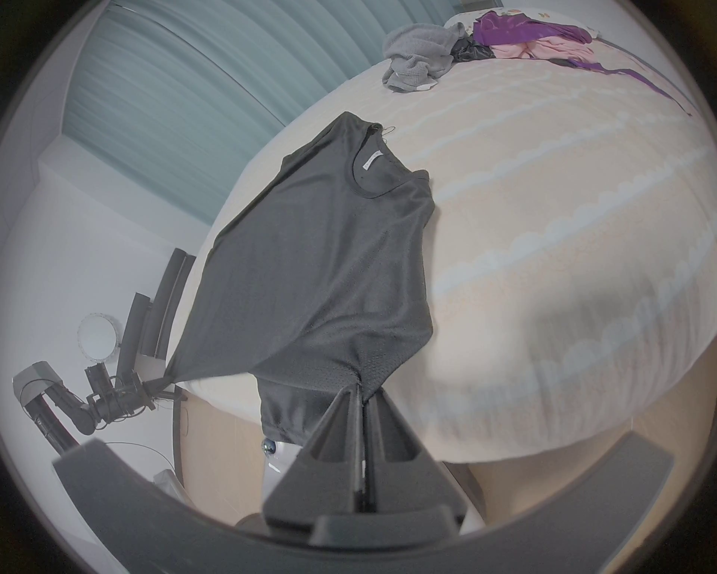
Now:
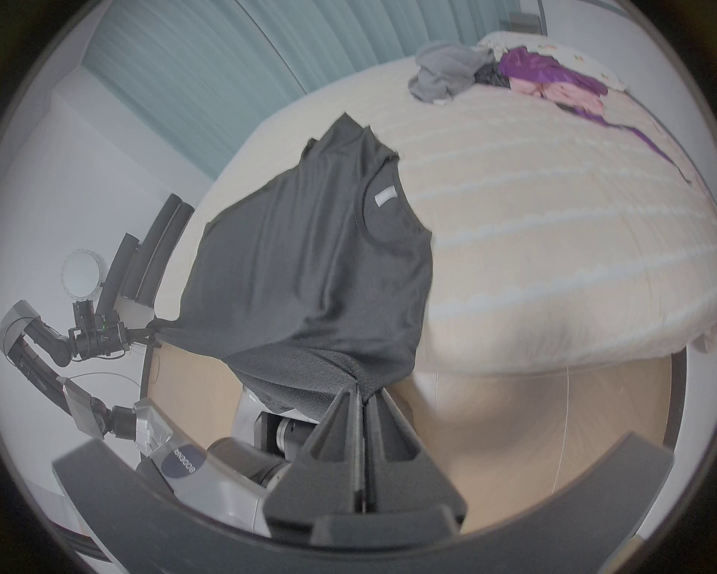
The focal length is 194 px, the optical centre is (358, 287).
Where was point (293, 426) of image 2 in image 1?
hidden
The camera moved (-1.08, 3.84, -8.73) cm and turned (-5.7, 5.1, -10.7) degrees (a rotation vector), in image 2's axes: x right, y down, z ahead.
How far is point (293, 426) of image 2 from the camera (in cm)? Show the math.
Same point in image 1: hidden, so can't triangulate
Estimated depth ~ 41.5 cm
